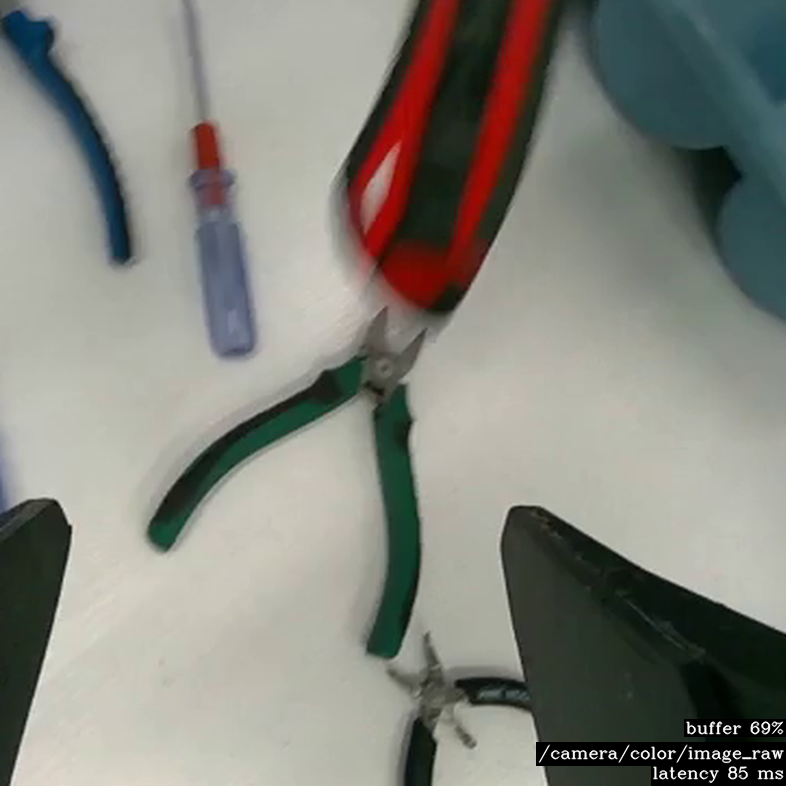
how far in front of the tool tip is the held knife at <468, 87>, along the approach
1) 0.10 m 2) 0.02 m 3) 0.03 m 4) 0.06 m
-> 1)
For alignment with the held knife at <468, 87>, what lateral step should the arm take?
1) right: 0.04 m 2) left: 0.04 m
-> 1)
